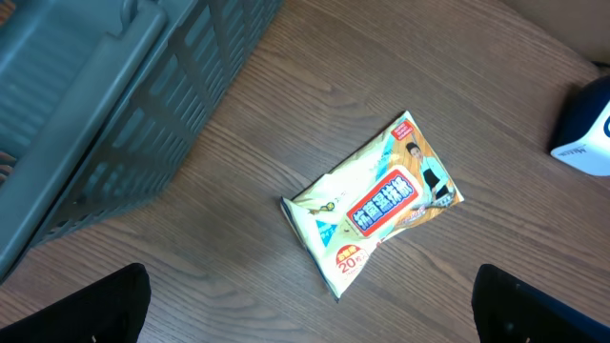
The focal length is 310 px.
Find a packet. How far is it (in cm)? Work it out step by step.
Location: (388, 190)
Opposite edges: (307, 250), (437, 160)
Span in pixels = sqrt((437 - 307)**2 + (250 - 160)**2) = 158 px
Actual span ~ 19.6 cm
Distance from the camera = focal length * actual span / span in pixels = 310 * 19.6 / 158 = 38.5 cm
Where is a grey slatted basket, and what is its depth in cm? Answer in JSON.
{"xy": [112, 87], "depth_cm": 13.1}
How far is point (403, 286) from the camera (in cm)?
39.9
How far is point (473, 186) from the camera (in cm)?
42.2
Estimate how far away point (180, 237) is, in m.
0.372
